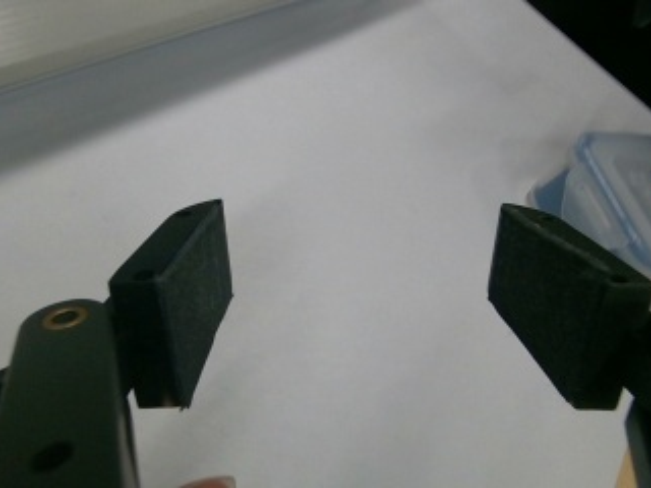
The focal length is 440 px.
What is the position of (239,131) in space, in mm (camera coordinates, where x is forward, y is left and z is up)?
(229, 45, 58)

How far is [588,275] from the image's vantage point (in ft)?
0.254

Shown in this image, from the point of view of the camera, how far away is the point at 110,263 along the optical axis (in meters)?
0.174

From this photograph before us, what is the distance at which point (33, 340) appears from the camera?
0.068 metres

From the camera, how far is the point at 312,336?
0.620ft

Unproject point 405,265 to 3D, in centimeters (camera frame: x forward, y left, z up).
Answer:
(22.5, -4.1, -1.1)

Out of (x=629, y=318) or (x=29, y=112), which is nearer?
(x=629, y=318)

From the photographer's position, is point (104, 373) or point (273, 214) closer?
point (104, 373)

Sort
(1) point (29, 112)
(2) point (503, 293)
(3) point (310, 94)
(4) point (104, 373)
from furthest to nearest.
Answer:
(3) point (310, 94), (1) point (29, 112), (2) point (503, 293), (4) point (104, 373)

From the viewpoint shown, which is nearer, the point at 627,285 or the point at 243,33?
the point at 627,285

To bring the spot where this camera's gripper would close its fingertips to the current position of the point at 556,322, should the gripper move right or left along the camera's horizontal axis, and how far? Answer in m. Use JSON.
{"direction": "right", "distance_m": 0.039}

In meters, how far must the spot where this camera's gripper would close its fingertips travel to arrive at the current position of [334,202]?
0.123

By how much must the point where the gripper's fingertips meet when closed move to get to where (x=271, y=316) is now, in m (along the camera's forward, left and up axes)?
(0.079, 0.029, -0.035)

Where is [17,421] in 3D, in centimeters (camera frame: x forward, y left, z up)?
(5.4, 3.7, -2.2)

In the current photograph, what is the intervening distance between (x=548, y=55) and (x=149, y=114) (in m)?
0.363

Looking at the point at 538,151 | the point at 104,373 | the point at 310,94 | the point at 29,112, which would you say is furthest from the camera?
the point at 538,151

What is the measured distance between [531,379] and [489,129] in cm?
17.5

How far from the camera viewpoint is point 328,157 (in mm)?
243

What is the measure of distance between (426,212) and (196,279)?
7.13 inches

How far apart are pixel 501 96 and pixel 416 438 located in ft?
0.873

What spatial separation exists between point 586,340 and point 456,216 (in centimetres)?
18.4

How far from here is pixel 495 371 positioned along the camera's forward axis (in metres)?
0.213

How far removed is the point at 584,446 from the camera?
210 mm

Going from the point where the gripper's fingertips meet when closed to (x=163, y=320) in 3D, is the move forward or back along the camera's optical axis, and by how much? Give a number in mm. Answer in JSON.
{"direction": "back", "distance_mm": 33}

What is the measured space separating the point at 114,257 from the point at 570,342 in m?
0.160

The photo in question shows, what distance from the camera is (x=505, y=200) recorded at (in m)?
0.279

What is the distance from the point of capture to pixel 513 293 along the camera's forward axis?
101mm
